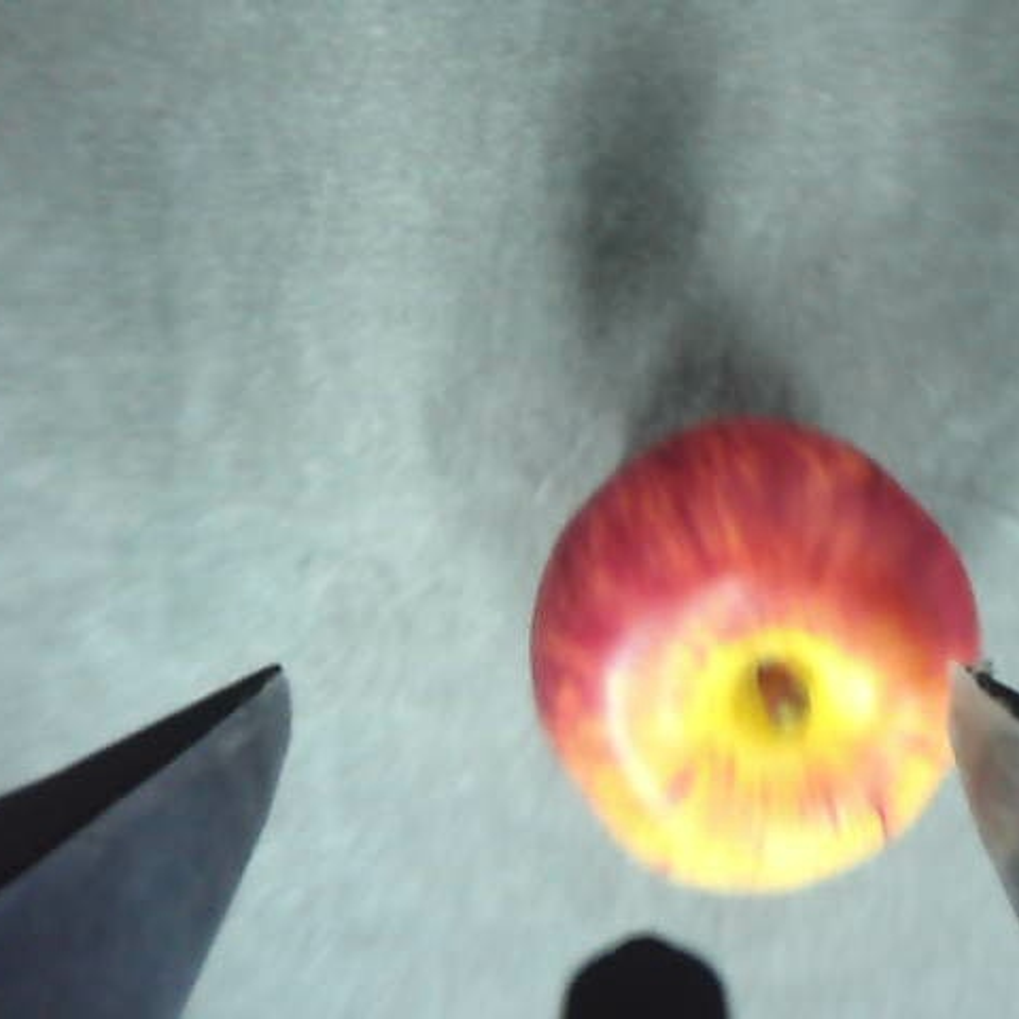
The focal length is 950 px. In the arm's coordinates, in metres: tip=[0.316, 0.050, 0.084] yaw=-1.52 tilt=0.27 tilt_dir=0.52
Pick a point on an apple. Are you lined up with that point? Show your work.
Apple: pixel (754, 646)
Going straight down, the gripper lands at: (637, 676)
Error right in the image: about 0.016 m
Error up in the image: about 0.005 m
Image right, in the arm's axes = (cos(yaw), sin(yaw)) = (cos(-1.52), sin(-1.52)) = (0.051, -0.999)
Image up, in the arm's axes = (-sin(yaw), cos(yaw)) = (0.999, 0.051)
Move = error right * image right + error up * image up = 0.016 * (0.051, -0.999) + 0.005 * (0.999, 0.051) = (0.006, -0.016) m
New position = tip + move = (0.316, 0.050) + (0.006, -0.016) = (0.322, 0.034) m
Length of the move = sqrt(0.006^2 + (-0.016)^2) = 0.017 m
Lined up (within 0.02 m)? 0.017 < 0.02, so yes
